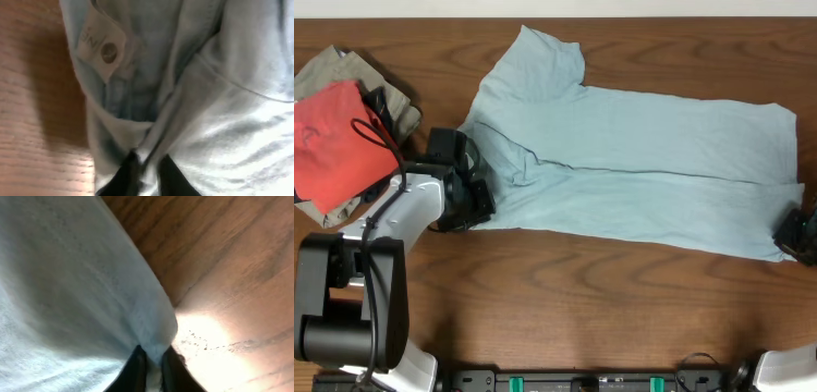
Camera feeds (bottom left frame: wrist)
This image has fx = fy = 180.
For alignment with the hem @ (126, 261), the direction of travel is left.
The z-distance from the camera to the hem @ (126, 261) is 8 centimetres.
